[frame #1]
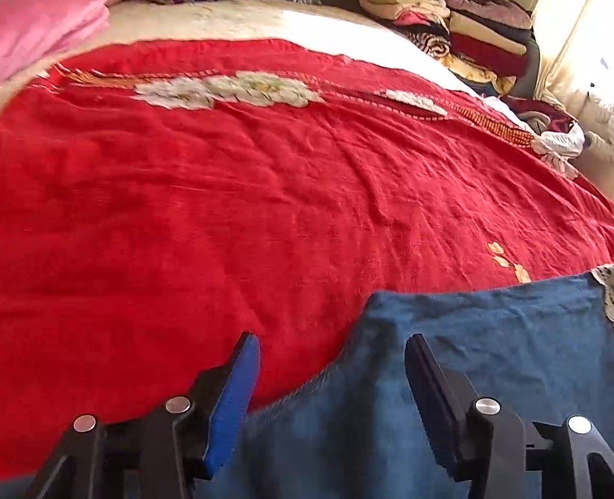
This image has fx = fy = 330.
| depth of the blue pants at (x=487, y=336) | 155 millimetres |
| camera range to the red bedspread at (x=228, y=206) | 192 millimetres |
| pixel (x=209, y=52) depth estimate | 408 millimetres |
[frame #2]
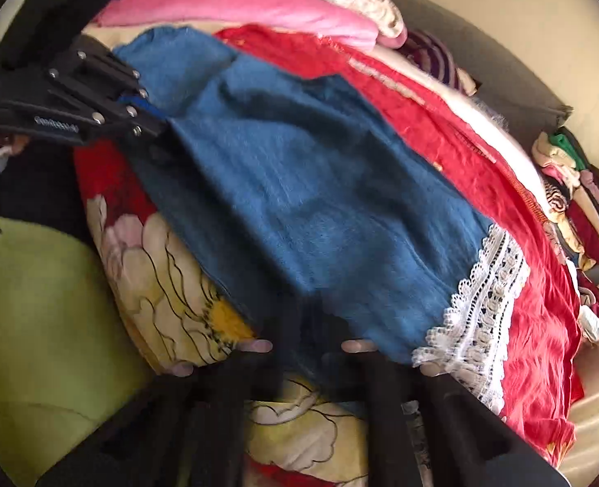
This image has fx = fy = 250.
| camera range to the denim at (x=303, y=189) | 162 millimetres |
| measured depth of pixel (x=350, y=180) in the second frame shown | 173 millimetres |
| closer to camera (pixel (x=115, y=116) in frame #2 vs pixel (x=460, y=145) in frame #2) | pixel (x=115, y=116) in frame #2 |
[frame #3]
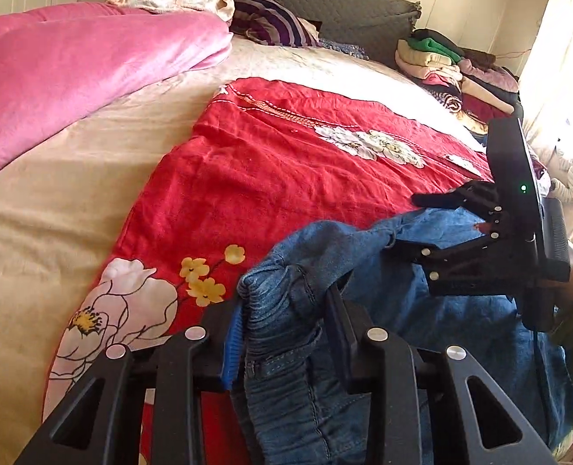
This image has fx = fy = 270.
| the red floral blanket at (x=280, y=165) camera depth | 261 millimetres |
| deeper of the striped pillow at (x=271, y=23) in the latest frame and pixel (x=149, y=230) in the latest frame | the striped pillow at (x=271, y=23) in the latest frame |
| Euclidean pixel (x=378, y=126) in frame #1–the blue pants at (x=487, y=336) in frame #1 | 238 millimetres |
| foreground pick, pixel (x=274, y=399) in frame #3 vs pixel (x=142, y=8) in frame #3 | pixel (x=274, y=399) in frame #3 |
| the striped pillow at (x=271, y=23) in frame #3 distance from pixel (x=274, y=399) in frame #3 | 1472 millimetres |
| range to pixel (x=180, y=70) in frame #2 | 199 millimetres |
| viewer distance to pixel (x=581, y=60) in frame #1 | 1060 millimetres |
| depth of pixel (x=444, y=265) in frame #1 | 207 millimetres |
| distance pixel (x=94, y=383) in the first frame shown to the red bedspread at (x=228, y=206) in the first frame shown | 123 millimetres |
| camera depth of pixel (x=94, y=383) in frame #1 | 110 millimetres |
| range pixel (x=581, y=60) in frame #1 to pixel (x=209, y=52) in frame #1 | 1832 millimetres |
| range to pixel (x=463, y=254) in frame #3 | 158 millimetres |
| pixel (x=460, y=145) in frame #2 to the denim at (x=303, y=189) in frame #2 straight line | 380 millimetres |
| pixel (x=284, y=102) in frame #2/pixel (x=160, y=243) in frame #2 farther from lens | pixel (x=284, y=102) in frame #2 |
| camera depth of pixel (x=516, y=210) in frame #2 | 298 millimetres |
